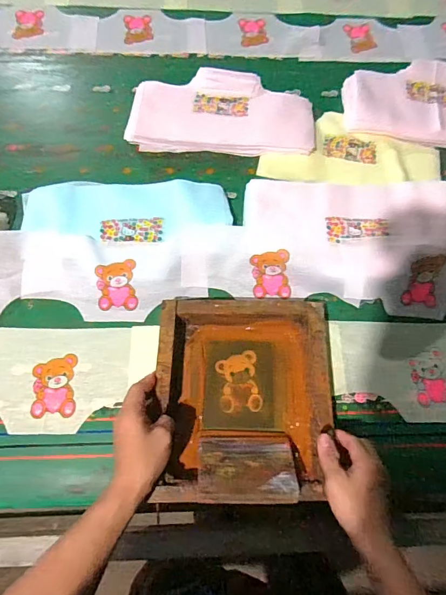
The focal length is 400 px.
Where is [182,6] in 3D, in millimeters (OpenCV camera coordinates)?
(-89, -633, 864)

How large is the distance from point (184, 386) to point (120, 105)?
1.813 feet

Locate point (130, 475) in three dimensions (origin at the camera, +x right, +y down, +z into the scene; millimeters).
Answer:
(-102, 196, 436)

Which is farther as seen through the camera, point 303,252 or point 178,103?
point 178,103

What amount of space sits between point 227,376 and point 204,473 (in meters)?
0.144

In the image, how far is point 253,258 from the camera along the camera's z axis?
62.4 cm

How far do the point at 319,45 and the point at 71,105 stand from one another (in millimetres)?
529

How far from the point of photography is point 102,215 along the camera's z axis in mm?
642

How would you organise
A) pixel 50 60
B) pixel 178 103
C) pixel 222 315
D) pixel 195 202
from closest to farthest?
pixel 222 315, pixel 195 202, pixel 178 103, pixel 50 60

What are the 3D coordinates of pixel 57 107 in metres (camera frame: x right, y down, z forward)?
(-0.318, -0.366, 0.763)

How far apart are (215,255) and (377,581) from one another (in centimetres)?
45.7

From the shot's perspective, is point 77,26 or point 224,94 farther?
point 77,26

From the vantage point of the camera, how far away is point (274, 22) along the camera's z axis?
859mm

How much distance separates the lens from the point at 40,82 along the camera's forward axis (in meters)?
0.780

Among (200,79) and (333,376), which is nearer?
(333,376)

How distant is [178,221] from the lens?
25.45 inches

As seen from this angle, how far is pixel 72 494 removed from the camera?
0.520 metres

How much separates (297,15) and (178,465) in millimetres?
933

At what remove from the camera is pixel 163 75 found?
31.23 inches

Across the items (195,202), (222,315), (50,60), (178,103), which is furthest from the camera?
(50,60)

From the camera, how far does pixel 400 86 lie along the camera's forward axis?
2.490ft

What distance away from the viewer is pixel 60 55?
80.7 cm

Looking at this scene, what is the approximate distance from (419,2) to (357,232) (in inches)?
26.64
